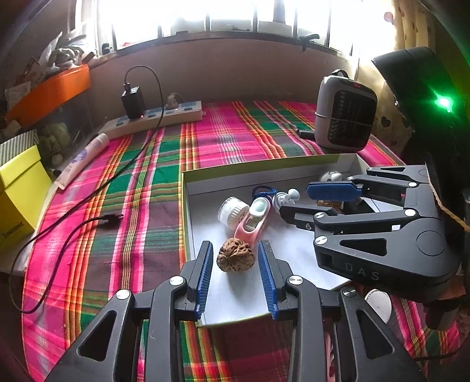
the white jar measured width (inches)	0.9
greater camera distance (the silver round capsule, the grey-and-black heater)	grey-and-black heater
point-to-point distance the white jar seen at (233,208)–the tube seen at (84,158) (inches)	12.2
far object the brown walnut vs the white jar	white jar
